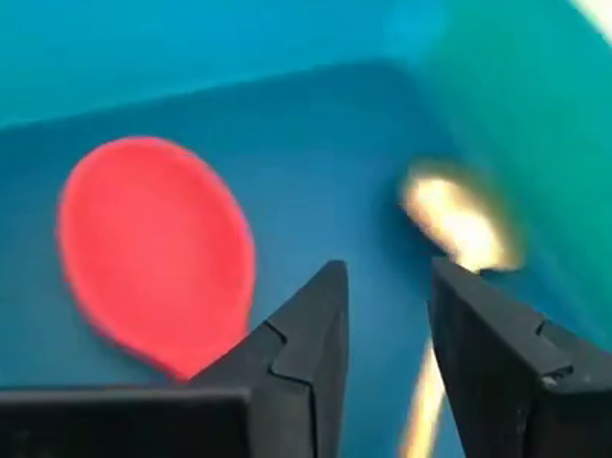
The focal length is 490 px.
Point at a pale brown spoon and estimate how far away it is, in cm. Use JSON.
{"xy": [459, 220], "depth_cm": 15.9}
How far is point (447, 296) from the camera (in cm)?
9.0
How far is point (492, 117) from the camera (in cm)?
19.0
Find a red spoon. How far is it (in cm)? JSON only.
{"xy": [157, 269], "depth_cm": 13.5}
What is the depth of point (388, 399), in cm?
14.2
